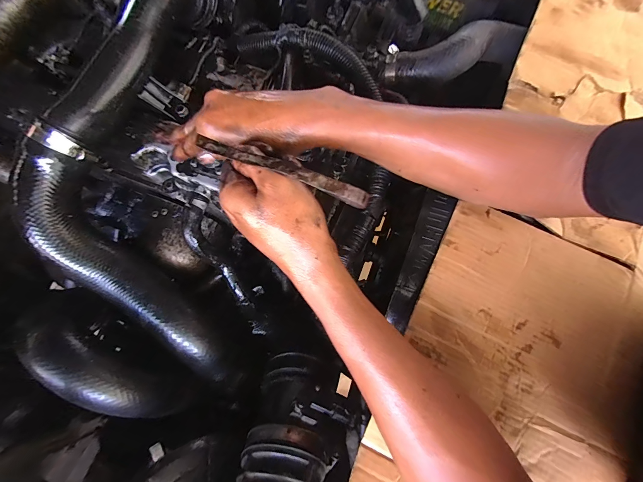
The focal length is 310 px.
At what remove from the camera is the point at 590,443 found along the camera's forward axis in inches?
11.62

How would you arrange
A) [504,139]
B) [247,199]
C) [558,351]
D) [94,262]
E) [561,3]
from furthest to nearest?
[561,3], [94,262], [558,351], [504,139], [247,199]

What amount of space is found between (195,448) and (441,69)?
53.0cm

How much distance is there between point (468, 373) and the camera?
0.307 m

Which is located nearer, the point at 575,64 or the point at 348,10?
the point at 575,64

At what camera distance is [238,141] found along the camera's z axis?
0.277 metres

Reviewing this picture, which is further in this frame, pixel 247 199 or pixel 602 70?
pixel 602 70

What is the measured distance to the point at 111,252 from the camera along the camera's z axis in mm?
377

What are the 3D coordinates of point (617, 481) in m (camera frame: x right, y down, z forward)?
(0.281, 0.228, 0.293)

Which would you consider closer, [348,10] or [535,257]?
[535,257]

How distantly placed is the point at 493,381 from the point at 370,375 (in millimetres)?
155

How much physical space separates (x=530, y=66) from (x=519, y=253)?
0.228 m

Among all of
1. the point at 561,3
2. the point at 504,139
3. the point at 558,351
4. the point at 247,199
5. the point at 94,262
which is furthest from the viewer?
the point at 561,3

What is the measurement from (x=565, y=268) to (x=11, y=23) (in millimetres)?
757

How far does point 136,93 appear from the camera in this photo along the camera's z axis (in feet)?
1.183

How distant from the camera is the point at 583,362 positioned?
0.326 meters

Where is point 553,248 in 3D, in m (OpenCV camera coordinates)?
(0.248, 0.008, 0.331)

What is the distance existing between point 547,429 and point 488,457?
0.406 ft

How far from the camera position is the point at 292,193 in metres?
0.235

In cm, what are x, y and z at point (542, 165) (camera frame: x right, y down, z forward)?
(19.8, -6.8, 27.7)

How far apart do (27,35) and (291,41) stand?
1.257 ft

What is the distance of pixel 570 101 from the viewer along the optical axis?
1.202 feet

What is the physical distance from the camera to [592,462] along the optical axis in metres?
0.293
